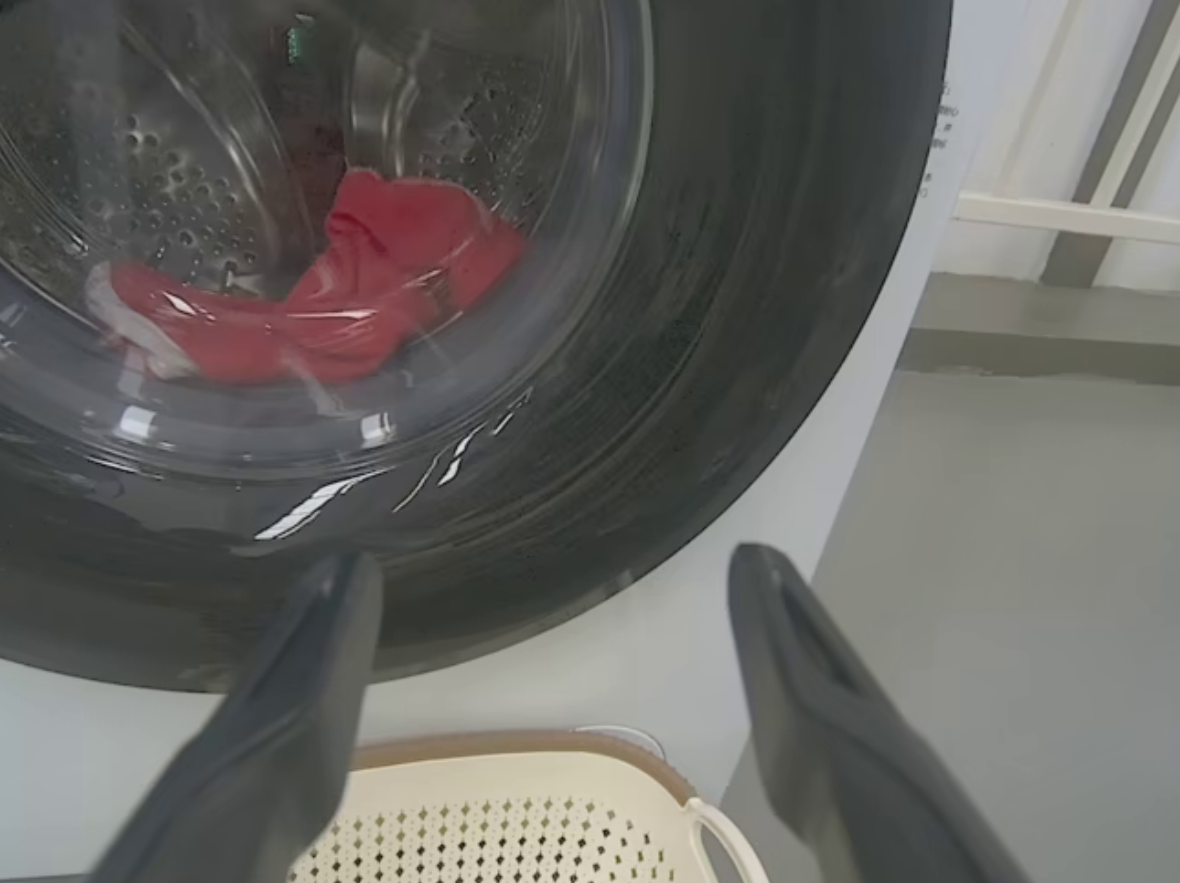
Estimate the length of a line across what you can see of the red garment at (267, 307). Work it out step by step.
Physical span ≈ 17.8 cm
Edges: (141, 356), (500, 219)
Span in the image = √((500 − 141)² + (356 − 219)²) = 384 px
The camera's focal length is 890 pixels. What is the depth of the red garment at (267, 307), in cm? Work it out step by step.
Depth = focal length × physical span ÷ span in the image = 890 × 17.8 ÷ 384 = 41.3 cm
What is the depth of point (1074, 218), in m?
1.329
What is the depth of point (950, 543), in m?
0.921
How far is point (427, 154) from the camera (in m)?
0.406
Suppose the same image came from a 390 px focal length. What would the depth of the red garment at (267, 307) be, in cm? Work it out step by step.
Depth = focal length × physical span ÷ span in the image = 390 × 17.8 ÷ 384 = 18.1 cm
